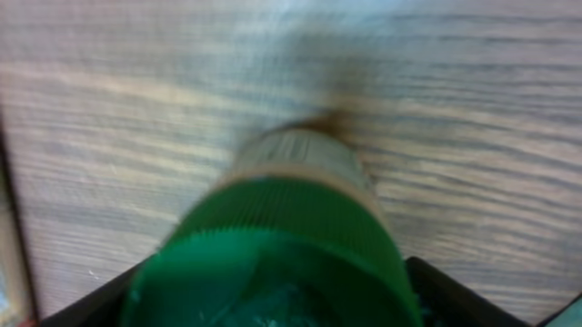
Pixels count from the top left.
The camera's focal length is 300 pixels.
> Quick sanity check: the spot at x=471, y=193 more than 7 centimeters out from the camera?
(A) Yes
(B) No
A
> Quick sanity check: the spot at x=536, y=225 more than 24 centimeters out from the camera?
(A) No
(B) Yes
A
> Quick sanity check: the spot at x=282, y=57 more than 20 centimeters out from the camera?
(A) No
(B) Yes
A
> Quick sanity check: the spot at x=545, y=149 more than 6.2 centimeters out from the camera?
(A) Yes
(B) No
A
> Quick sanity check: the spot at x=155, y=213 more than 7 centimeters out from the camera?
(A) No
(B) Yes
B
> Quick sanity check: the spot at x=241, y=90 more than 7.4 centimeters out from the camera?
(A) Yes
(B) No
A
